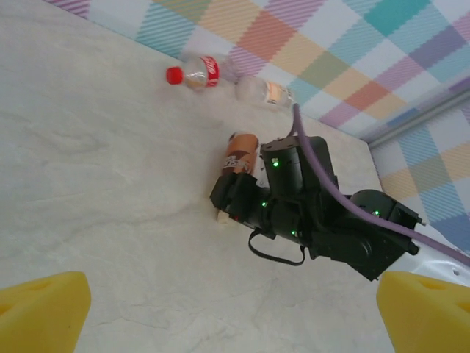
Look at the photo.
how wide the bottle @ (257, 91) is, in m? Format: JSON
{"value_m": 0.053}
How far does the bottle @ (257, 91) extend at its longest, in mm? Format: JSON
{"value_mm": 143}
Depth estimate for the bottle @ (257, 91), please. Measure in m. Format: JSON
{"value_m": 0.615}
